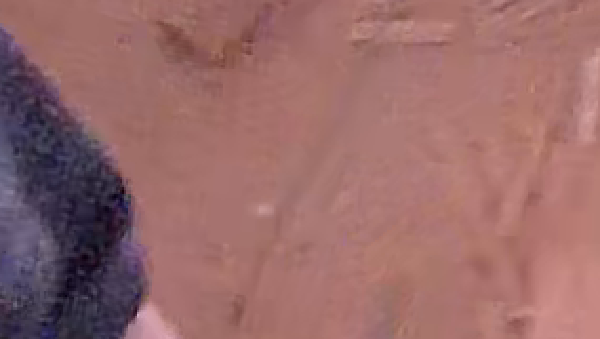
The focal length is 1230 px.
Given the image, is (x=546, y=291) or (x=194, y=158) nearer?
(x=546, y=291)

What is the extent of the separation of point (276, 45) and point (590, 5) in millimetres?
426

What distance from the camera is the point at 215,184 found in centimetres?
158.5

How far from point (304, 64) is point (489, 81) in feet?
0.85

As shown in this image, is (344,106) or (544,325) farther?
(344,106)

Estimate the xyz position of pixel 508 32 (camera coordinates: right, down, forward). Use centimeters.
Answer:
(27.2, -17.8, 158.3)

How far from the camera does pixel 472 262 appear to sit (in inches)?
57.87

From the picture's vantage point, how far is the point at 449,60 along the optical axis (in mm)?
1592

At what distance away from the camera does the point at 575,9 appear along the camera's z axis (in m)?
1.58

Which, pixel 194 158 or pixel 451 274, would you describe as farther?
pixel 194 158

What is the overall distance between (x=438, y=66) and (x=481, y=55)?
5.7 centimetres

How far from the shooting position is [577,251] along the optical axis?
1.45 m

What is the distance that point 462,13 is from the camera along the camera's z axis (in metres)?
1.60

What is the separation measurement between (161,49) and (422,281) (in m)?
0.51

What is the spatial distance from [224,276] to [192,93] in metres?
0.29

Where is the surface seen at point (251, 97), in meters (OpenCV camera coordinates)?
(-0.065, -0.097, 1.658)

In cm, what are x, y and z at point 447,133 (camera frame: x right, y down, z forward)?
(18.7, -4.5, 155.3)

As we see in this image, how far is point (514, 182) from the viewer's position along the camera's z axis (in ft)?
4.95

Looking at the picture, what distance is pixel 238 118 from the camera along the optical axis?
5.430 ft

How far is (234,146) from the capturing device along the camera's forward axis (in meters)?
1.63

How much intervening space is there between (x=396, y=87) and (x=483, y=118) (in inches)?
4.94
